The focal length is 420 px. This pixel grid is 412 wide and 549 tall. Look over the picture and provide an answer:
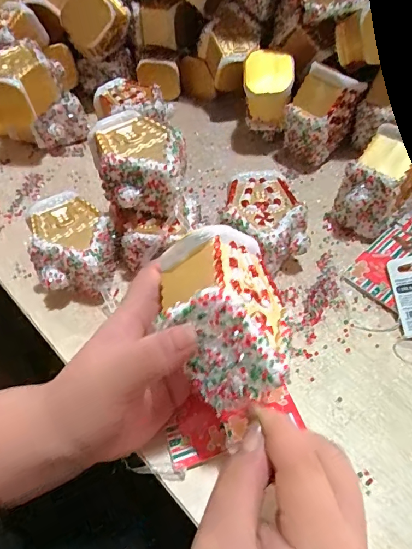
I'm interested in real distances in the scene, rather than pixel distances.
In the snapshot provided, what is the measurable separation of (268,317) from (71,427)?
0.367 ft

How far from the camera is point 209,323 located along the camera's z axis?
18.9 cm

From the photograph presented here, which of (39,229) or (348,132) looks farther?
(348,132)

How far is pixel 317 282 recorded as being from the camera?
1.073 ft

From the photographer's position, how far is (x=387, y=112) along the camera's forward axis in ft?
1.260

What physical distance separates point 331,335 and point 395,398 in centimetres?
5.6

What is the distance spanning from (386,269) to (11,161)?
38.3 centimetres

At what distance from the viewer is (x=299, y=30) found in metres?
0.400

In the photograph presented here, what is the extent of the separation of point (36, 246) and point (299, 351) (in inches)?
7.85

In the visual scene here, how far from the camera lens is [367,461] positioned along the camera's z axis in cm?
24.5

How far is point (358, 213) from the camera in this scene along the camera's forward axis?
0.348 meters

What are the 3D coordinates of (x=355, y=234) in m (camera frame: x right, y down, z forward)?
(0.127, -0.034, 0.357)

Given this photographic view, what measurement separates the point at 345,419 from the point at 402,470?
0.040 meters

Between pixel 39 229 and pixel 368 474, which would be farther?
pixel 39 229

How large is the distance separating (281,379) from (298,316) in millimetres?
129

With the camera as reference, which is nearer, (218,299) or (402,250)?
(218,299)

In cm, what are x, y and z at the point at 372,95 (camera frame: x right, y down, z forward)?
(15.4, -16.6, 38.8)

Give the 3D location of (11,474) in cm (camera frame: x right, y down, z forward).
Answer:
(-10.3, 10.6, 22.3)

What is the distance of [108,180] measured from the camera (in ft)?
0.980

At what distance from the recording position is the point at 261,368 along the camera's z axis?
7.36 inches

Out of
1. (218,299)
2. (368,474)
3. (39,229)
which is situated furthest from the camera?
(39,229)

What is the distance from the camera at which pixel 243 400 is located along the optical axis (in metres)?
0.198

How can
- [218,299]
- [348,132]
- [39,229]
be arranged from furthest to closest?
[348,132] > [39,229] > [218,299]
